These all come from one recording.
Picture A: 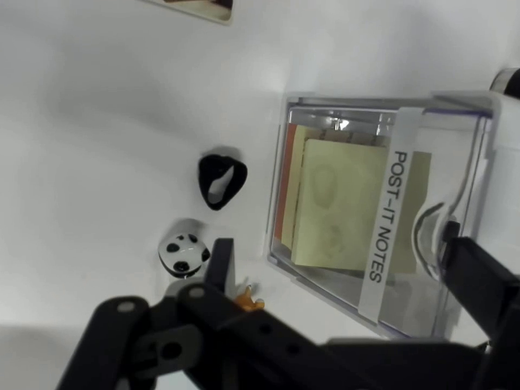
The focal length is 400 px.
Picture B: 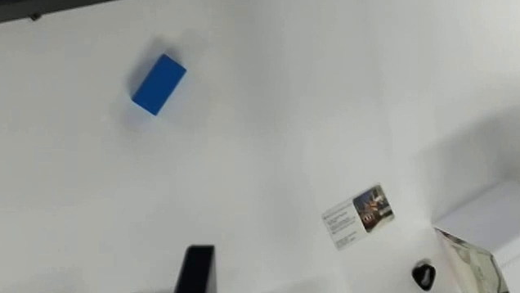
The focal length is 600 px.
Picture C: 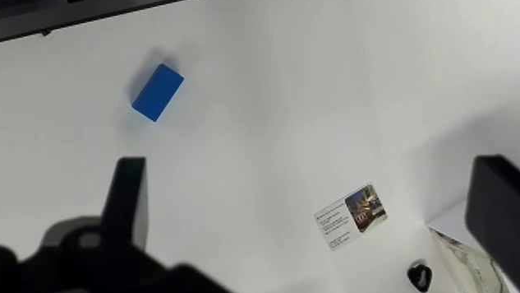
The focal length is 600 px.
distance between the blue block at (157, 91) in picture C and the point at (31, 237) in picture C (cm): 22.2
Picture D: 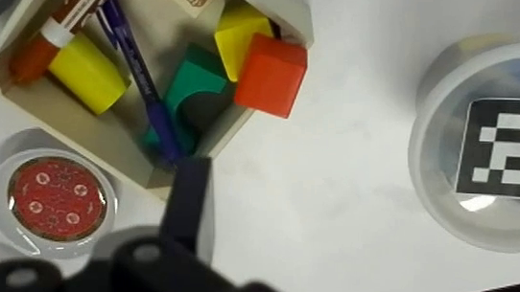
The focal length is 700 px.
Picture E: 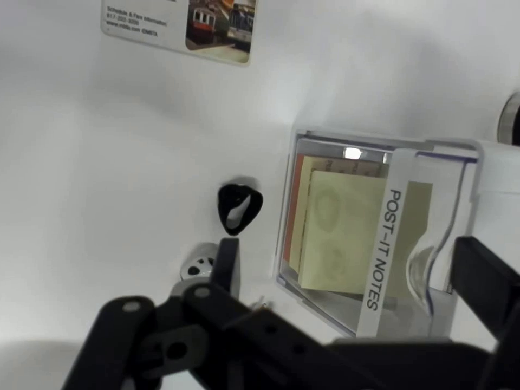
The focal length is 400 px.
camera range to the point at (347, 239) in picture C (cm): 77.6
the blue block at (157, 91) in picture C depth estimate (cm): 67.2
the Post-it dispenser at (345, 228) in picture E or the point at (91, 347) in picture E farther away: Post-it dispenser at (345, 228) in picture E
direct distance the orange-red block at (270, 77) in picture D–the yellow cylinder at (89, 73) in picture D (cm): 12.6
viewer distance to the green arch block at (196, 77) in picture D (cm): 40.7
